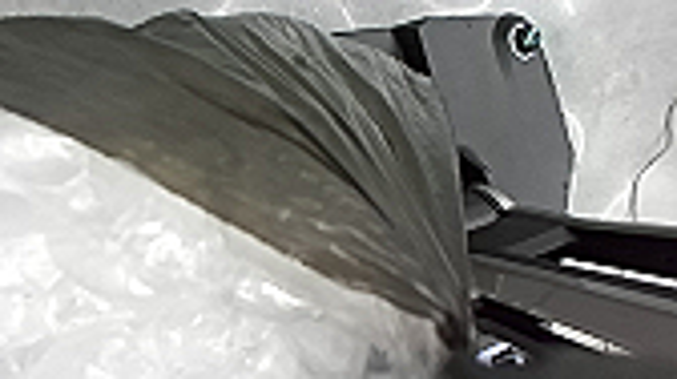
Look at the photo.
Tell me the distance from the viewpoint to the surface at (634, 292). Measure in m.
It's roughly 0.191 m from the lens.
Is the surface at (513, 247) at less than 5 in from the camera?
nope
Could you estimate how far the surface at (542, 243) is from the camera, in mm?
I'd say 293 mm.
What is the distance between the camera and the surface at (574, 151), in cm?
Close to 58.0 cm.
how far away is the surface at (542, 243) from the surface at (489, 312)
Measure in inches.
approx 3.1 in
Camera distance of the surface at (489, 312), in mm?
259 mm from the camera.
